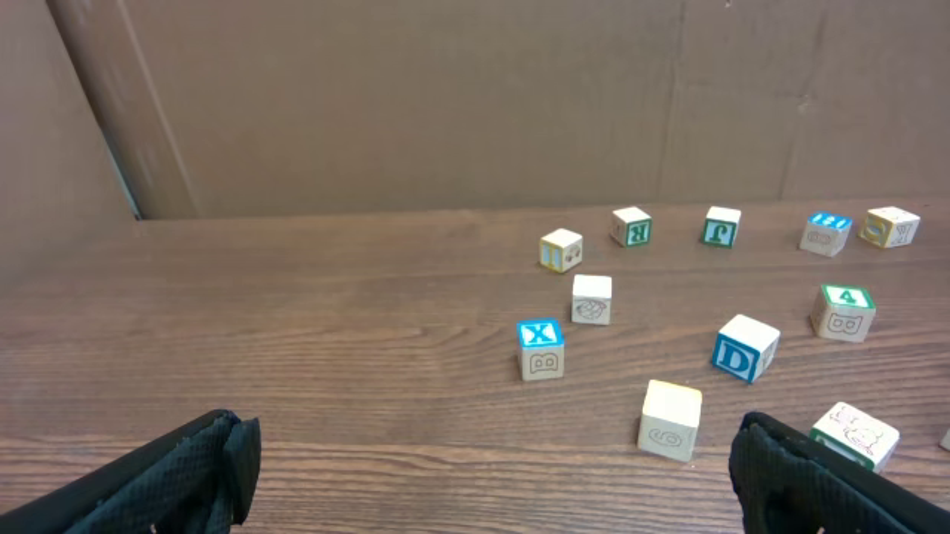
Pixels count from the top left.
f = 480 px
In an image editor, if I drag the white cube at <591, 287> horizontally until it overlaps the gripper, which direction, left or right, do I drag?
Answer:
Left.
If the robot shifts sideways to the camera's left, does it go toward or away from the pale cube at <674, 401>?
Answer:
Away from.
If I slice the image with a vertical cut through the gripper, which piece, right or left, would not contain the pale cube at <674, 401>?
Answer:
Left.
